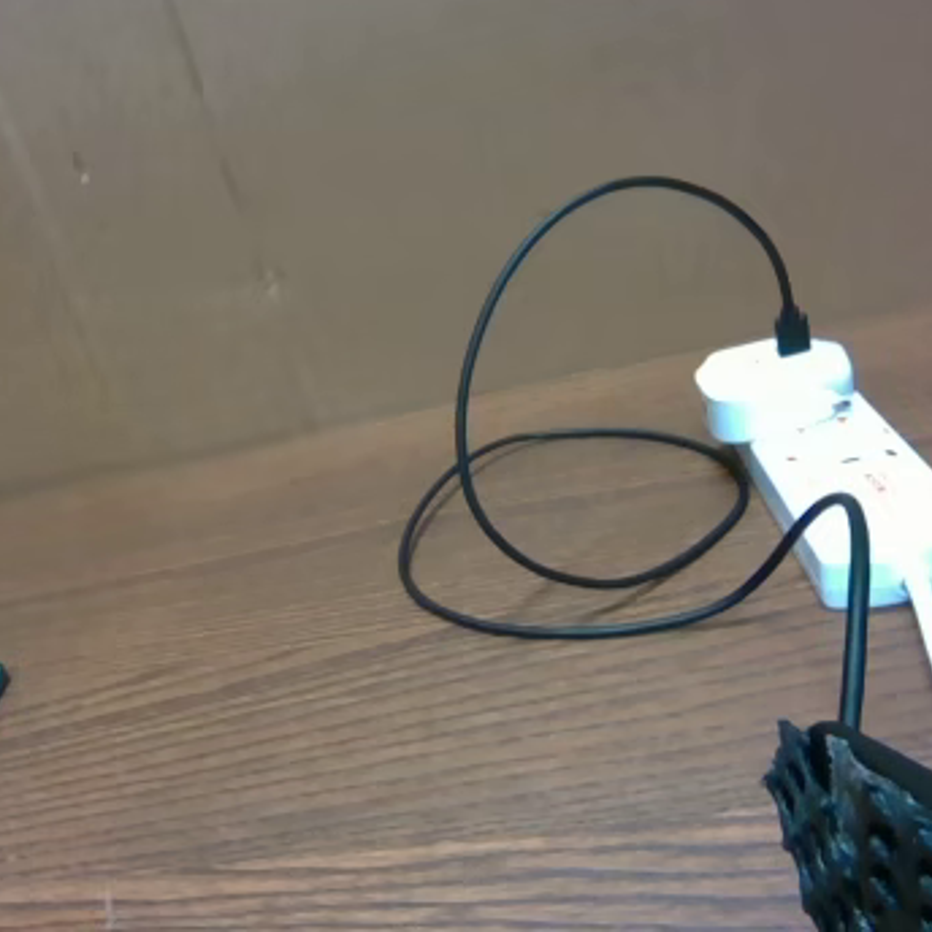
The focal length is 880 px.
Does the socket seen at (x=879, y=483) lie closer than 70 cm to the tips of the claw?
Answer:
yes
